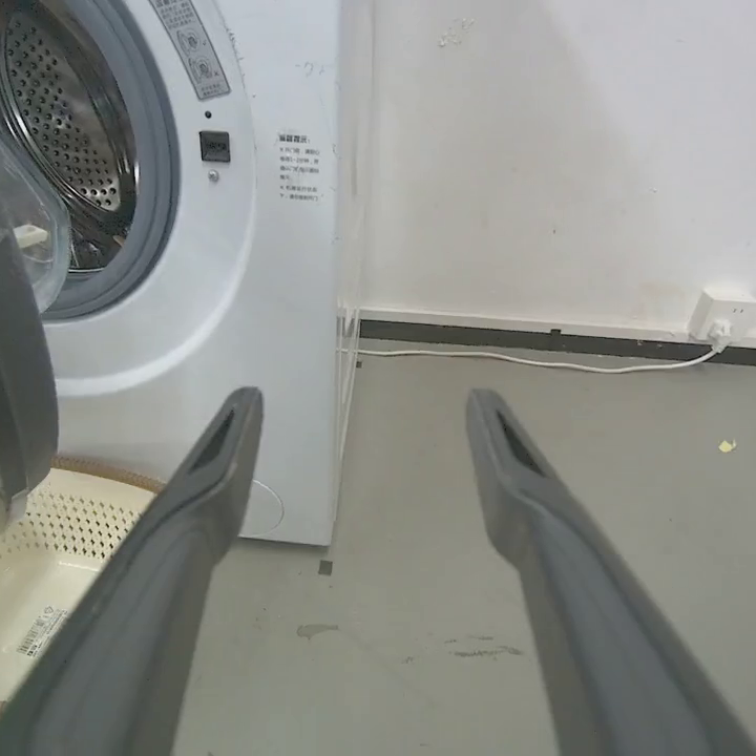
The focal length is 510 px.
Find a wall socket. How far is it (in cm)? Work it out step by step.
Pixel: (728, 306)
Opposite edges: (694, 311), (755, 320)
Size in pixels = sqrt((755 - 694)**2 + (320 - 311)**2) = 62 px
Actual size ~ 11.3 cm
Depth = focal length * actual size / size in pixels = 510 * 11.3 / 62 = 93.0 cm
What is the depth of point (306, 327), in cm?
45.4
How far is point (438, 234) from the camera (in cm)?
94.2
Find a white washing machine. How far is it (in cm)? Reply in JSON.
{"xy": [93, 190], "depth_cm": 81.3}
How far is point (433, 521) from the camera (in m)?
0.711
